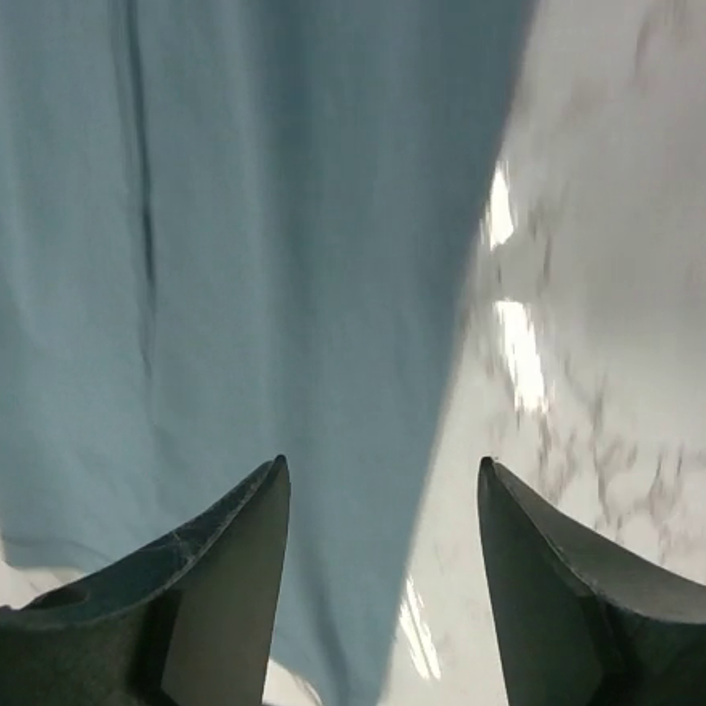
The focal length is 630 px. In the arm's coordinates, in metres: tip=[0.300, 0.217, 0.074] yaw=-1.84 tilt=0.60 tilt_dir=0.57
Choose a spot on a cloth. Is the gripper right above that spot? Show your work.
Cloth: pixel (208, 205)
Where the gripper would land: (473, 369)
Error right in the image: about -0.096 m
Error up in the image: about 0.044 m
Image right, in the arm's axes = (cos(yaw), sin(yaw)) = (cos(-1.84), sin(-1.84)) = (-0.266, -0.964)
Image up, in the arm's axes = (-sin(yaw), cos(yaw)) = (0.964, -0.266)
Move = error right * image right + error up * image up = -0.096 * (-0.266, -0.964) + 0.044 * (0.964, -0.266) = (0.068, 0.081) m
New position = tip + move = (0.300, 0.217) + (0.068, 0.081) = (0.368, 0.298) m
Distance to move = sqrt(0.068^2 + 0.081^2) = 0.106 m
Lined up (within 0.02 m)? 0.106 >= 0.02, so no
